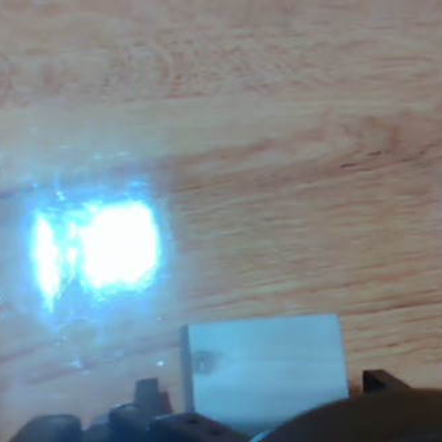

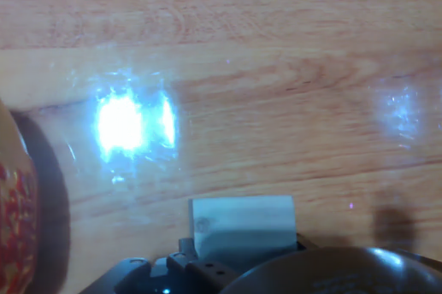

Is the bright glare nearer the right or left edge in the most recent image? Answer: left
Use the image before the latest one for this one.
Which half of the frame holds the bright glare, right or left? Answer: left
